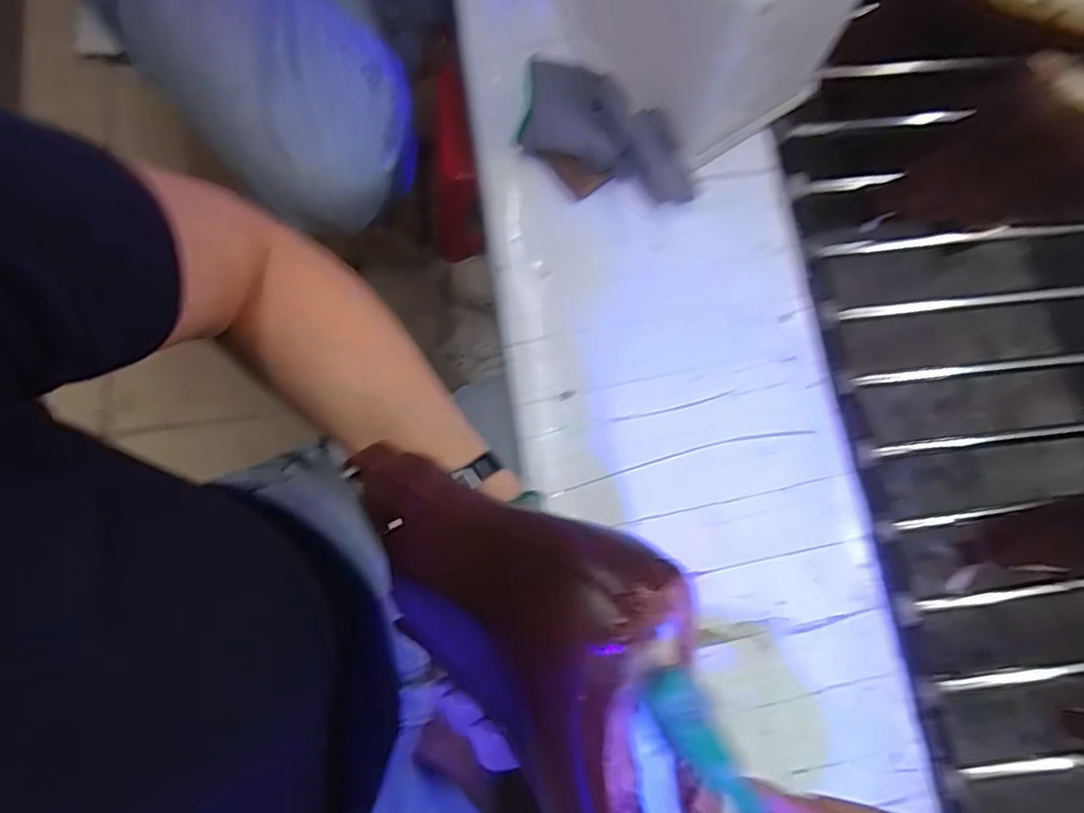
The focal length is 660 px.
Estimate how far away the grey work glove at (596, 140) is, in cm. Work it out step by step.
Edge pixels: (517, 140), (676, 142)
Real size ≈ 12.2 cm
Apparent size = sqrt((676 - 517)^2 + (142 - 140)^2) = 159 px
Distance = focal length * real size / apparent size = 660 * 12.2 / 159 = 50.6 cm
